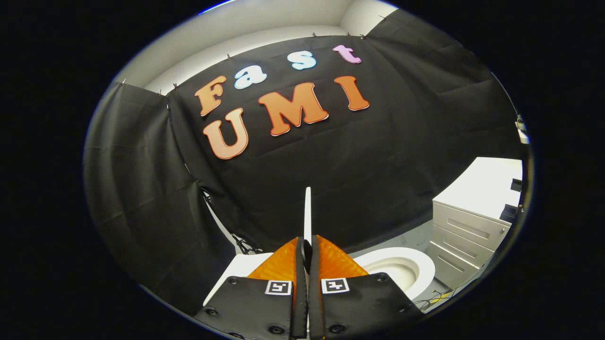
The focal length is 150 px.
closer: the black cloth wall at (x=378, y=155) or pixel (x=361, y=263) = Pixel (x=361, y=263)
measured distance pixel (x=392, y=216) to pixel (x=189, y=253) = 161.4 centimeters
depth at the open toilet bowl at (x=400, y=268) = 47.6 centimeters
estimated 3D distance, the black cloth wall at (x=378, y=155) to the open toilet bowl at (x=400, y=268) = 85.8 centimeters
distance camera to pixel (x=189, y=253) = 68.1 centimeters
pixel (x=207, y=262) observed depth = 79.0 centimeters
